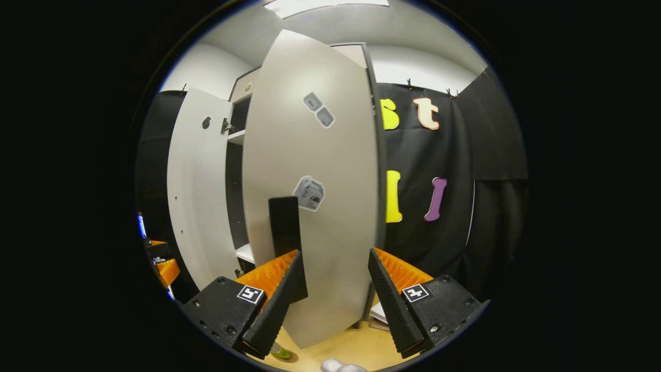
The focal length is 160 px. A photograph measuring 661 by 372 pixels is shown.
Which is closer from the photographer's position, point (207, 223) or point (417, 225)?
point (207, 223)

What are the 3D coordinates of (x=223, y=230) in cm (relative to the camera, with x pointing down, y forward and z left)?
(12.2, 42.3, 36.3)

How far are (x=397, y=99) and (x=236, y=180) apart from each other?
1.02 meters

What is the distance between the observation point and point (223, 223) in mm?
425

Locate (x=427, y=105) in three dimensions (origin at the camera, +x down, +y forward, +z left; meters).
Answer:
(-0.700, 0.674, -0.642)

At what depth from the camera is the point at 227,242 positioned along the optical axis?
43.0cm

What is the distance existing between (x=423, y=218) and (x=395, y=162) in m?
0.41

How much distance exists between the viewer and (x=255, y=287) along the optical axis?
0.256 ft

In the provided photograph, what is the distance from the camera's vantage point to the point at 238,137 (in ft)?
1.34

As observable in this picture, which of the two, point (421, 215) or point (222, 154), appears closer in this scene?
point (222, 154)

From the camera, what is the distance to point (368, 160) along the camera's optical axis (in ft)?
0.93

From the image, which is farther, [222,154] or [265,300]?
[222,154]

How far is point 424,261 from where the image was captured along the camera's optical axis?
83.0cm

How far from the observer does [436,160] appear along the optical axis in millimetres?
737

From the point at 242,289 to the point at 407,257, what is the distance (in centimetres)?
102.2

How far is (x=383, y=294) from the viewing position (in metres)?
0.09

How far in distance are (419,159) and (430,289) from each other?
0.88 meters

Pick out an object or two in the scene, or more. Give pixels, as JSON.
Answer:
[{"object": "booklet", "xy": [379, 312]}]
